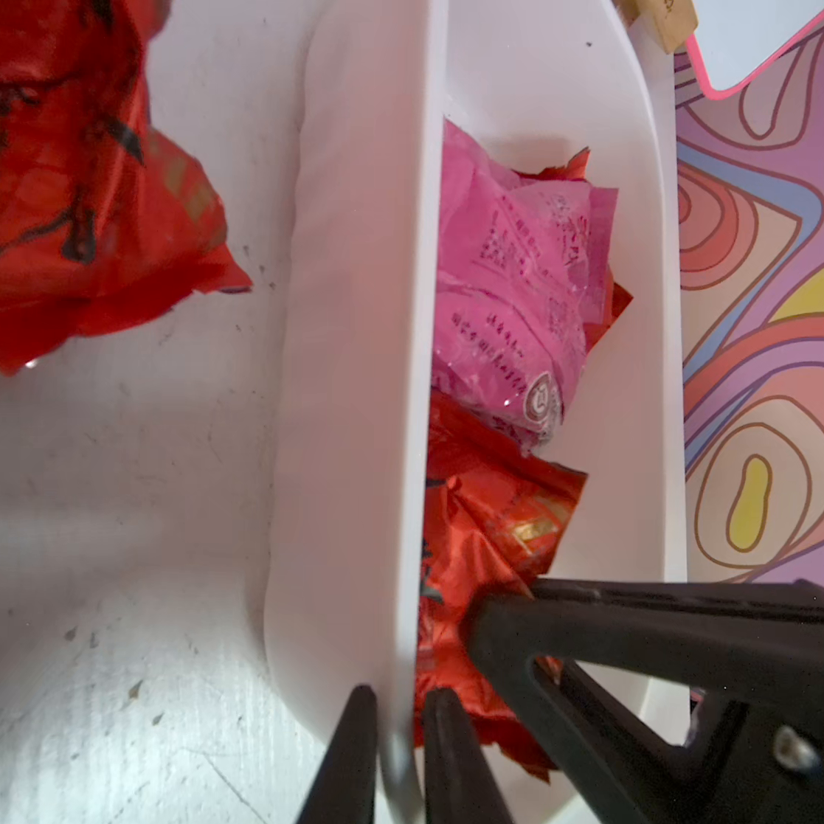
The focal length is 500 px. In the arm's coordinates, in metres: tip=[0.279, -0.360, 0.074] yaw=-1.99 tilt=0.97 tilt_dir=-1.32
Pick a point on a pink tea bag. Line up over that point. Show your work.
Pink tea bag: pixel (523, 234)
Spot straight below the gripper: (400, 716)
Gap right in the image: about 0.074 m
Gap up in the image: about 0.118 m
Image right, in the arm's axes = (cos(yaw), sin(yaw)) = (cos(-1.99), sin(-1.99)) = (-0.407, -0.913)
Image up, in the arm's axes = (-sin(yaw), cos(yaw)) = (0.913, -0.407)
Move = gap right * image right + gap up * image up = 0.074 * (-0.407, -0.913) + 0.118 * (0.913, -0.407) = (0.078, -0.116) m
Target = tip + move = (0.279, -0.360) + (0.078, -0.116) = (0.357, -0.476) m
Distance to move = sqrt(0.078^2 + (-0.116)^2) = 0.140 m
Already lined up (within 0.02 m)? 0.140 >= 0.02, so no
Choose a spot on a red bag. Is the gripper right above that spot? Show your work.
Red bag: pixel (80, 216)
Spot straight below the gripper: (400, 716)
Gap right in the image: about -0.050 m
Gap up in the image: about 0.083 m
Image right, in the arm's axes = (cos(yaw), sin(yaw)) = (cos(-1.99), sin(-1.99)) = (-0.407, -0.913)
Image up, in the arm's axes = (-sin(yaw), cos(yaw)) = (0.913, -0.407)
Move = gap right * image right + gap up * image up = -0.050 * (-0.407, -0.913) + 0.083 * (0.913, -0.407) = (0.096, 0.012) m
Target = tip + move = (0.279, -0.360) + (0.096, 0.012) = (0.375, -0.348) m
Distance to move = sqrt(0.096^2 + 0.012^2) = 0.097 m
Lined up (within 0.02 m)? 0.097 >= 0.02, so no
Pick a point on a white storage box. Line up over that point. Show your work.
White storage box: pixel (527, 68)
Spot straight below the gripper: (400, 716)
Gap right in the image: about 0.094 m
Gap up in the image: about 0.189 m
Image right, in the arm's axes = (cos(yaw), sin(yaw)) = (cos(-1.99), sin(-1.99)) = (-0.407, -0.913)
Image up, in the arm's axes = (-sin(yaw), cos(yaw)) = (0.913, -0.407)
Move = gap right * image right + gap up * image up = 0.094 * (-0.407, -0.913) + 0.189 * (0.913, -0.407) = (0.134, -0.163) m
Target = tip + move = (0.279, -0.360) + (0.134, -0.163) = (0.413, -0.523) m
Distance to move = sqrt(0.134^2 + (-0.163)^2) = 0.211 m
Already lined up (within 0.02 m)? 0.211 >= 0.02, so no
